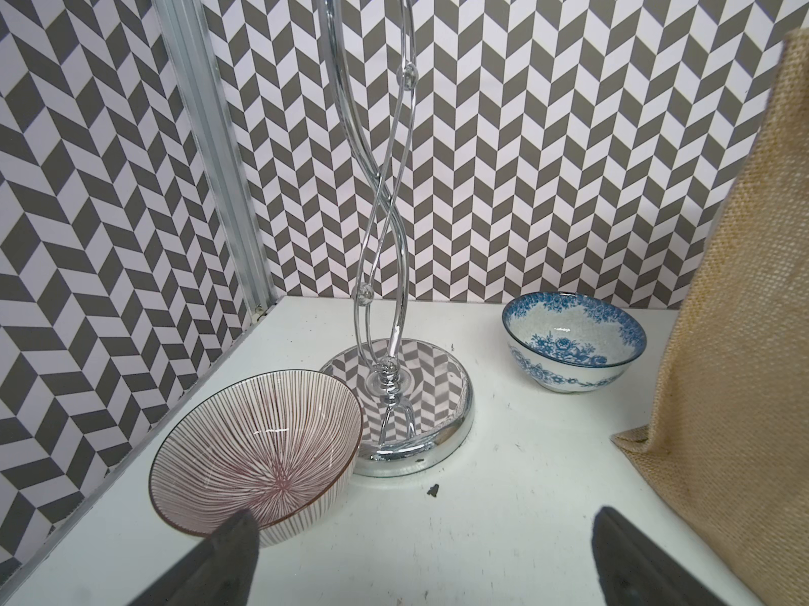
Is 26 centimetres more than the distance from the fingertips to the canvas bag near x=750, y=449? True or false?
True
